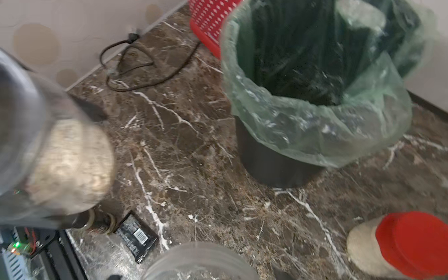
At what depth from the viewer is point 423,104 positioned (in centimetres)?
51.8

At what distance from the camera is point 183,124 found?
1.721 feet

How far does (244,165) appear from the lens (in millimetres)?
455

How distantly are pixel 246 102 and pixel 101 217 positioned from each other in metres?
0.339

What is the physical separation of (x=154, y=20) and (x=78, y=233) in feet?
2.152

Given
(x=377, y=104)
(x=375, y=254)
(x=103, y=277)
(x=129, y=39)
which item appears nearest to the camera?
(x=377, y=104)

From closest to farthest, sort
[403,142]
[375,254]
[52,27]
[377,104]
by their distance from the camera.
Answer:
[377,104]
[375,254]
[403,142]
[52,27]

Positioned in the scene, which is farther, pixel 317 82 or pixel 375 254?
pixel 317 82

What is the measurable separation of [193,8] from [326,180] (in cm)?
48.7

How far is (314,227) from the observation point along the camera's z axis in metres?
0.406

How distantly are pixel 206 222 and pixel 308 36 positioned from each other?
1.108 ft

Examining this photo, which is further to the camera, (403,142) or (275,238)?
(403,142)

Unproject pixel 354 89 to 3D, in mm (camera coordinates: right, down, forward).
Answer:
(129, -46, 247)

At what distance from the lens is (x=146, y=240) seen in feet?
1.294

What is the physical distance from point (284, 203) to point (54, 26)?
69.1cm

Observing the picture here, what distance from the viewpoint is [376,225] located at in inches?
12.26

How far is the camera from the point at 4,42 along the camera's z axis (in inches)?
19.67

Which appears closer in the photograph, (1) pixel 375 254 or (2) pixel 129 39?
(1) pixel 375 254

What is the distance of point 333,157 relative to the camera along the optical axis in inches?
8.60

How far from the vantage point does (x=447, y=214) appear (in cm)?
40.7

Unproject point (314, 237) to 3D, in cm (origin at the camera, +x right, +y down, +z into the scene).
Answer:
(15.5, 16.0, 39.8)

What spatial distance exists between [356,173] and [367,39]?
227mm

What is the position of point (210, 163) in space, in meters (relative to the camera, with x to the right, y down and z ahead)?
(-0.031, 0.047, 0.475)
